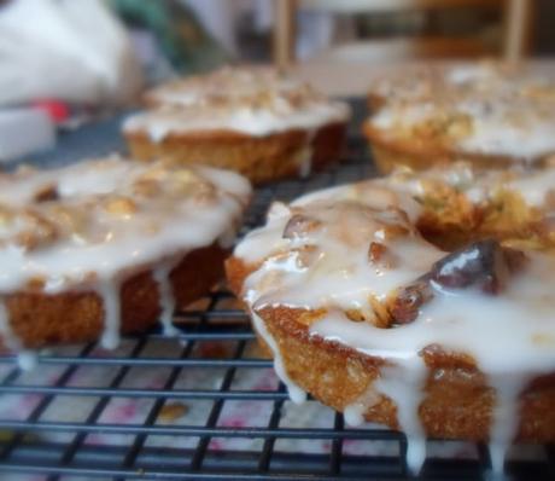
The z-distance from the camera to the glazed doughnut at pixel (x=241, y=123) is 408 mm.
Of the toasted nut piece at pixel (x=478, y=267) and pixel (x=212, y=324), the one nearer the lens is the toasted nut piece at pixel (x=478, y=267).
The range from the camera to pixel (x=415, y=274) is 272 mm.
